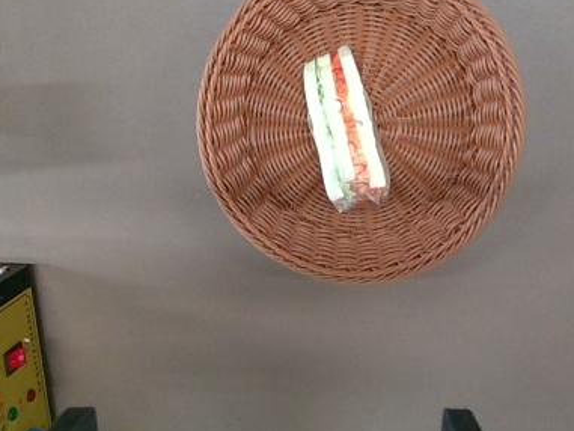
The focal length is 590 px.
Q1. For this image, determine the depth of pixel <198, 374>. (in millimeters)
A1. 669mm from the camera.

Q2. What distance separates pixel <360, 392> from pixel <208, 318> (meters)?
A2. Somewhere around 0.190m.

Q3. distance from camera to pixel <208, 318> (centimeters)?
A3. That's 65.0cm.

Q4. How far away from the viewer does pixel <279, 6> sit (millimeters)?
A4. It's roughly 523mm from the lens.

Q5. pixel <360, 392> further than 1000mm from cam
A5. No.

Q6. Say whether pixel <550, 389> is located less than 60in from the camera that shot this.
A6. Yes.

